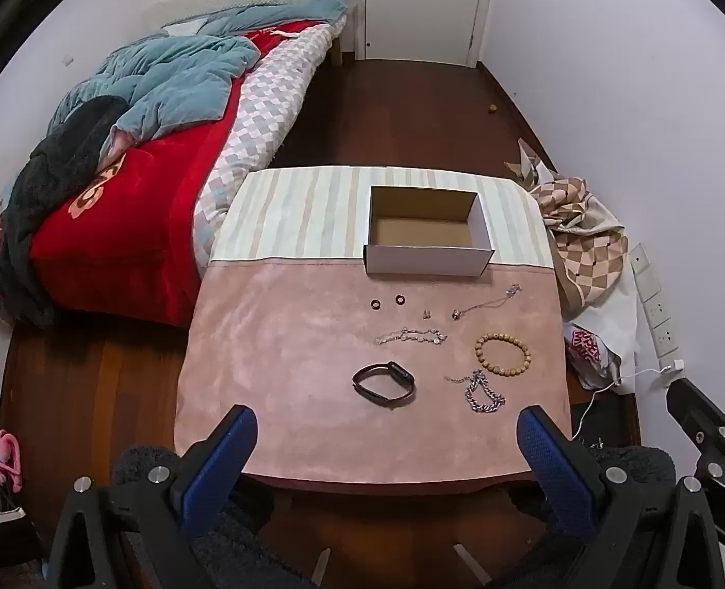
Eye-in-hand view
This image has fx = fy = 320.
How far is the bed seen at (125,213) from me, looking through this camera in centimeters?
Maybe 49.8 cm.
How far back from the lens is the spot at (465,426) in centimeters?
Somewhere near 36.1 cm.
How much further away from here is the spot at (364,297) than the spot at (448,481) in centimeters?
12.6 cm more distance.
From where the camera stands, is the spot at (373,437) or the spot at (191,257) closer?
The spot at (373,437) is closer to the camera.
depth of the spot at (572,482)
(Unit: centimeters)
Roughly 5.9 cm from the viewpoint.
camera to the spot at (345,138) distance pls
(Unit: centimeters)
The camera is 135.8 cm from the spot at (345,138).
